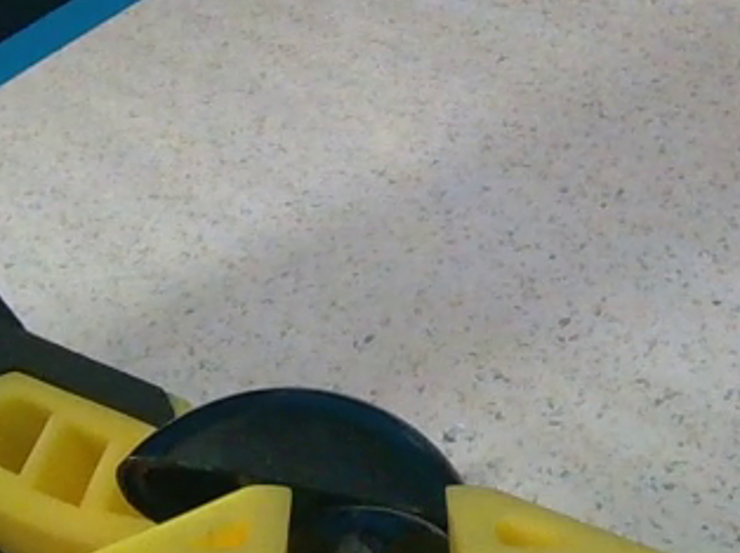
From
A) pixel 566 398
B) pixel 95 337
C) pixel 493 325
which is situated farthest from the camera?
pixel 95 337

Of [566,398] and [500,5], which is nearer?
[566,398]

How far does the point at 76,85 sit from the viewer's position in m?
0.631

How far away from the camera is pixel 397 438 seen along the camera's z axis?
0.112m

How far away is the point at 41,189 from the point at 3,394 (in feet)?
1.459

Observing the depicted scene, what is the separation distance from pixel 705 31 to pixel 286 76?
0.254 meters

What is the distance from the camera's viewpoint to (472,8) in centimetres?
59.0

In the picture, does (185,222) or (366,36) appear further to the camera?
(366,36)

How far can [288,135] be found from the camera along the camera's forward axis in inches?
21.14

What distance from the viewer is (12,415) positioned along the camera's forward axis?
0.453ft

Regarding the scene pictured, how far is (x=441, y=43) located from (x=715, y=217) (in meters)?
0.220

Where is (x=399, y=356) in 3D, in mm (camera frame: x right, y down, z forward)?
(13, 34, 406)

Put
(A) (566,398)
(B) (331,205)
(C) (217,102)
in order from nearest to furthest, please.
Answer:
(A) (566,398) → (B) (331,205) → (C) (217,102)

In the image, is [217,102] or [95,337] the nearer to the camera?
[95,337]

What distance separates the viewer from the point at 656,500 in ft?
1.106

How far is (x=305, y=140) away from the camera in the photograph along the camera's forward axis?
530 mm

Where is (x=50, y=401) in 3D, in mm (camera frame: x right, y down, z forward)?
(-47, 18, 138)

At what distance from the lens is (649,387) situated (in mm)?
369

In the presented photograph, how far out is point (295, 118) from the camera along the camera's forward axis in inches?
21.55

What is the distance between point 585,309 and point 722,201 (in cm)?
9.0

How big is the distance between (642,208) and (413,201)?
0.113m

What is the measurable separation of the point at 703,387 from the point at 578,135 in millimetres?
168

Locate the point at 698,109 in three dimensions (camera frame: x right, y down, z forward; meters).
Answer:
(0.171, -0.087, 0.475)
